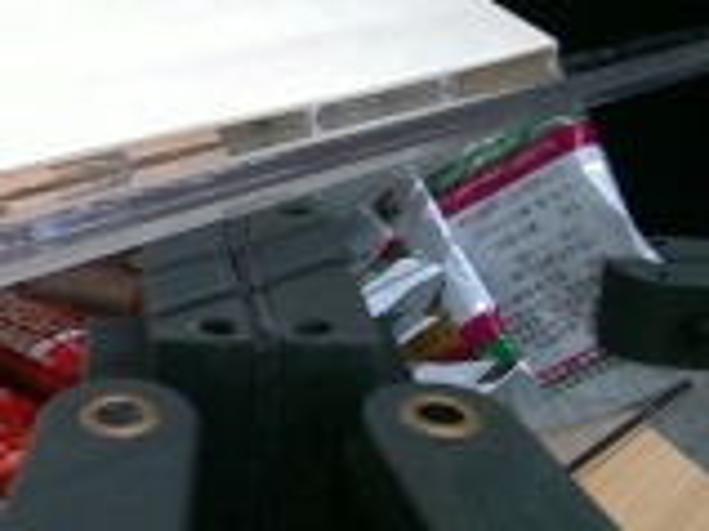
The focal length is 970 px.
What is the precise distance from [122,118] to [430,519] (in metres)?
0.127

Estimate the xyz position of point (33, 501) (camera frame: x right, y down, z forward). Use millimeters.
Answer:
(-23, 17, 65)

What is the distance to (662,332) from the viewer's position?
226mm

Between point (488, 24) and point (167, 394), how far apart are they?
0.204 meters

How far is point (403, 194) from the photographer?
0.241 m

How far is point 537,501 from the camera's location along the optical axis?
0.072m

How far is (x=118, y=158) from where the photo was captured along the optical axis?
6.78 inches

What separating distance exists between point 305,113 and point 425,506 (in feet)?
0.475

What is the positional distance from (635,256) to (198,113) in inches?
4.18

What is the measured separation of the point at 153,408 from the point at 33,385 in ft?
0.343

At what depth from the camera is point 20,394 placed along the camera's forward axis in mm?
170

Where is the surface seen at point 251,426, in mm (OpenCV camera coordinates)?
(-10, 15, 91)

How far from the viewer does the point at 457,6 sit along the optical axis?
267 mm

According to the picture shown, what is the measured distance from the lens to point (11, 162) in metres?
0.156

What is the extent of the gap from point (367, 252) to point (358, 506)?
15.2 cm

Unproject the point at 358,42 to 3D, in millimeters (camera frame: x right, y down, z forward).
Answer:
(0, -52, 234)

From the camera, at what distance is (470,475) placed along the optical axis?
7.5 cm

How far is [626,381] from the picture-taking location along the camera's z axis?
0.808ft
